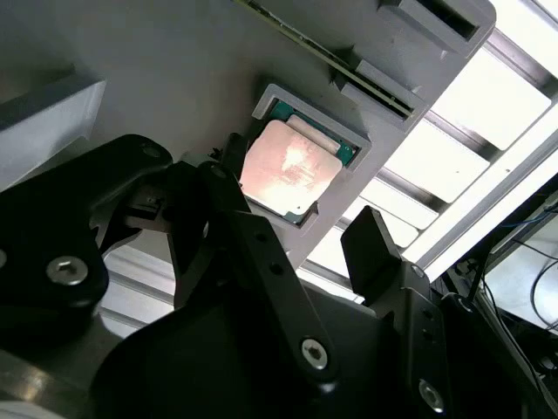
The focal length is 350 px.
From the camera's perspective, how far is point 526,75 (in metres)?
0.166

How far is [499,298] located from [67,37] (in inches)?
57.58

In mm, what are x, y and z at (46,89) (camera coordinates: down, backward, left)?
(-48, -139, 94)

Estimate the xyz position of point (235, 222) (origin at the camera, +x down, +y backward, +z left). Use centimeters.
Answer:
(0.4, -8.9, 1.1)

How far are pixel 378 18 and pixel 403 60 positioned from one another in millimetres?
22

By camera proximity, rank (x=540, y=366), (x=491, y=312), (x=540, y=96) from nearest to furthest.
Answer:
(x=540, y=96), (x=491, y=312), (x=540, y=366)

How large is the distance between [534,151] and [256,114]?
0.502 feet

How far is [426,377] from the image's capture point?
0.228ft

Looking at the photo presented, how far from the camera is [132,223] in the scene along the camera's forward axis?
0.098 metres

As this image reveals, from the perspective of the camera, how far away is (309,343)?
6.5 centimetres

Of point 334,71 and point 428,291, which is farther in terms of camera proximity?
point 334,71

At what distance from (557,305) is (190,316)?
63.37 inches

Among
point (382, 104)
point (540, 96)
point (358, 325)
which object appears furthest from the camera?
point (540, 96)

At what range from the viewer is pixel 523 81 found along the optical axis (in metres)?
0.167

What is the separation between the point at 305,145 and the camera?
16.4 cm

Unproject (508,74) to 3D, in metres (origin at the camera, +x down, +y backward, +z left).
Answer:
(-0.064, -0.165, -0.112)

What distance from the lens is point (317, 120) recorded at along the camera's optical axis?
16.0 centimetres

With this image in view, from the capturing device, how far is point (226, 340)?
6.6 centimetres

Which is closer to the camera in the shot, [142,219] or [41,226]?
[41,226]

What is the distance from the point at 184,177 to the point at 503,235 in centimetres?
110.1

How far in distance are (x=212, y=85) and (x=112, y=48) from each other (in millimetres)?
47

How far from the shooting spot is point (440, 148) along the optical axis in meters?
0.187

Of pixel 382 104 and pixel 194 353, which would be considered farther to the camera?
pixel 382 104
